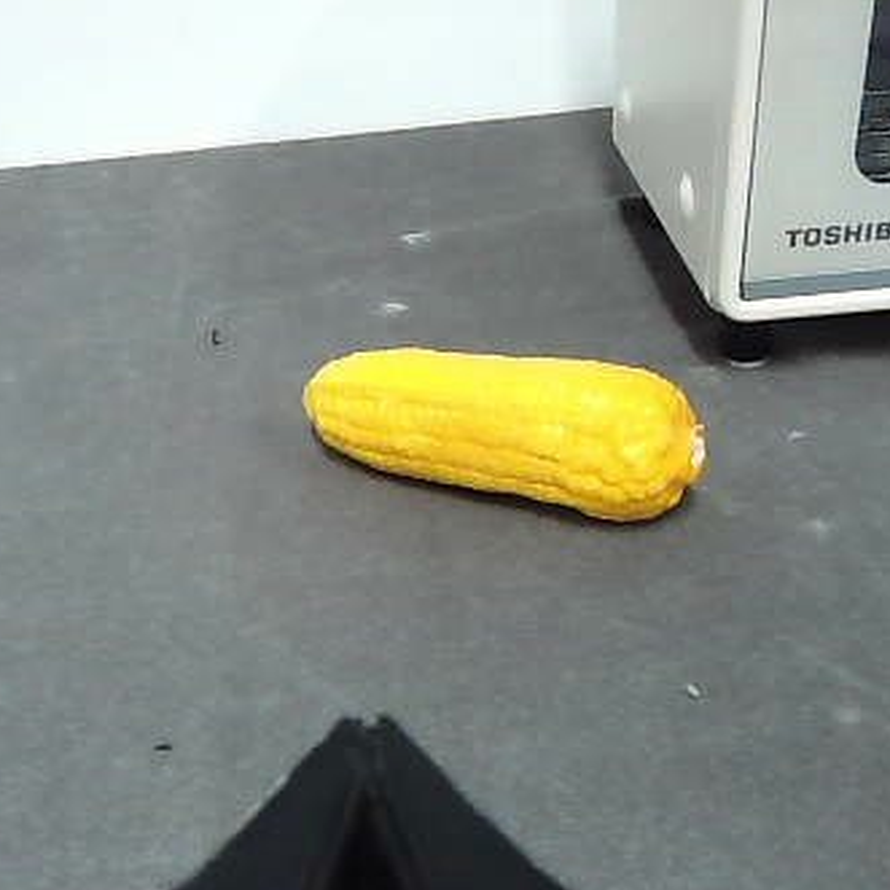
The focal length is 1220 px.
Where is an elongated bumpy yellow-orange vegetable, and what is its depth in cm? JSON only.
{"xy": [587, 436], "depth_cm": 34.8}
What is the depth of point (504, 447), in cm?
36.2
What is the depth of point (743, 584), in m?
0.338
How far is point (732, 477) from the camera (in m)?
0.383
